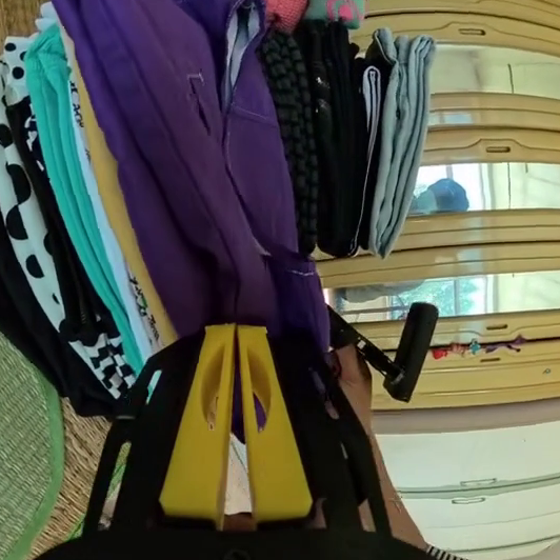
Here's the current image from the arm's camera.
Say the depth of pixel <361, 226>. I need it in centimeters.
45.4

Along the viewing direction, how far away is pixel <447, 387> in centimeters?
108.5

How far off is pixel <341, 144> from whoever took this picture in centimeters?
40.4

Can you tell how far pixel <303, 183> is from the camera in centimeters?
39.5

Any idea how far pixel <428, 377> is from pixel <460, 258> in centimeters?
49.1

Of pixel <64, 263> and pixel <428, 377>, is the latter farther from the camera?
yes

